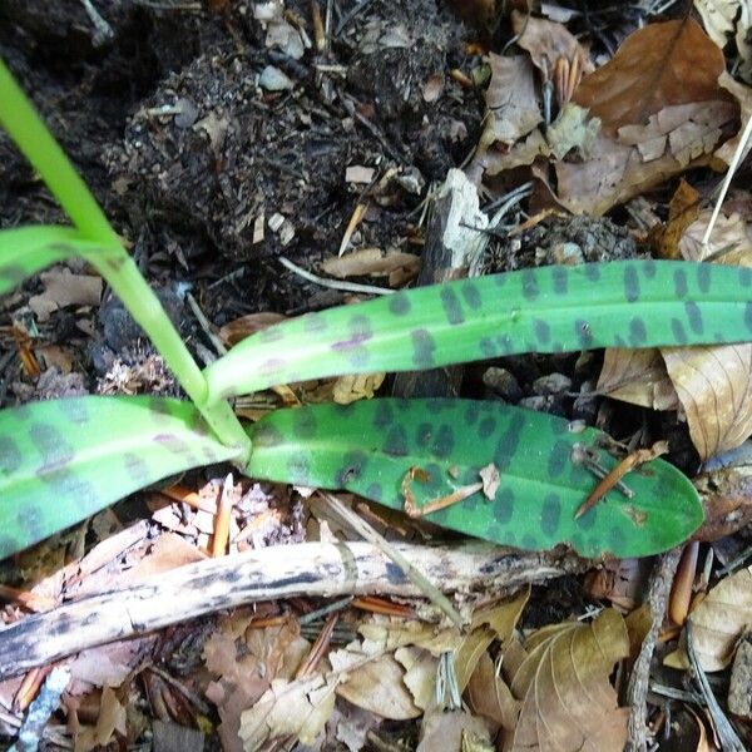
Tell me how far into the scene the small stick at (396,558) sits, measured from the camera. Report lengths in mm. 260 mm
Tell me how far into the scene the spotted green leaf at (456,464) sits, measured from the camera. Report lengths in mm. 265 mm
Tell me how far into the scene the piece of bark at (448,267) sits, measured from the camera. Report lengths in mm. 282 mm
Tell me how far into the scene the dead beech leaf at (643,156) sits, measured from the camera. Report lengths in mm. 298 mm
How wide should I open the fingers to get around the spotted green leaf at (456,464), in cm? 3 cm
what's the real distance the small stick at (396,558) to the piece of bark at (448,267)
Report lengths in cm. 7 cm
